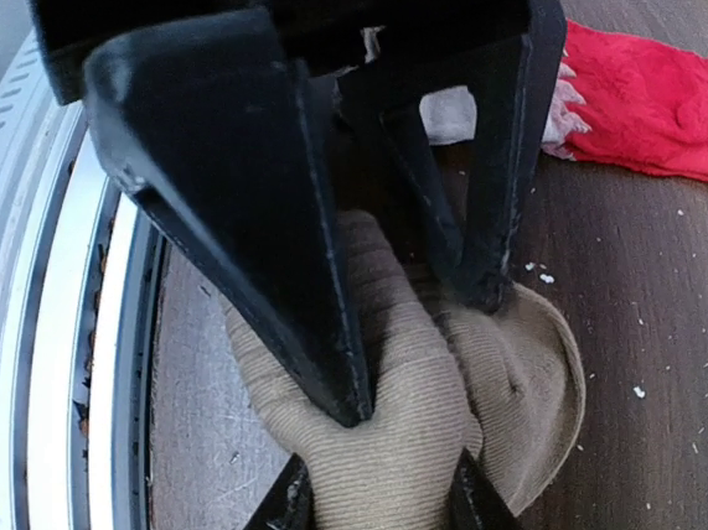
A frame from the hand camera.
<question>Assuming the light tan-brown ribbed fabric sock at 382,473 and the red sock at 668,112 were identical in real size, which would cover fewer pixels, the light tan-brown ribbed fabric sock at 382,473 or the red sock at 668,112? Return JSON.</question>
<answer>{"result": "the red sock"}</answer>
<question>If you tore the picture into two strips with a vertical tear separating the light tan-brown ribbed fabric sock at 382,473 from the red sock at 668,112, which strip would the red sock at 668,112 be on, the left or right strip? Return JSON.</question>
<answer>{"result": "right"}</answer>
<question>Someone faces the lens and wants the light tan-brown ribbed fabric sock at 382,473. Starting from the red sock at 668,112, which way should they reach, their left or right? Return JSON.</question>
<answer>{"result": "right"}</answer>
